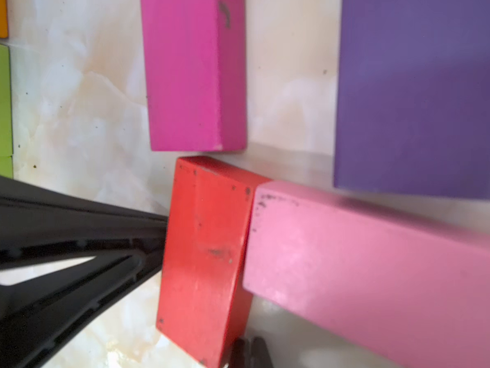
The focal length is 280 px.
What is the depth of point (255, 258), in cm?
7.5
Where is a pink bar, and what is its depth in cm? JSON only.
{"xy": [393, 283], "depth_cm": 5.9}
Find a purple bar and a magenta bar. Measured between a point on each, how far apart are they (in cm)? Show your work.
Purple bar: at (423, 79), depth ≈ 5.2 cm
Magenta bar: at (194, 58), depth ≈ 7.7 cm
Gap across the image ≈ 5.2 cm
Depth gap = 7.7 - 5.2 = 2.5 cm
Total distance = √(gap across the image² + depth gap²) = √(5.2² + 2.5²) = 5.8 cm
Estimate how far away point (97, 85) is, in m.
0.125
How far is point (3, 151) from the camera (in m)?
0.170
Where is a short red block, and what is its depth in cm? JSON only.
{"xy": [206, 254], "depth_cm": 8.4}
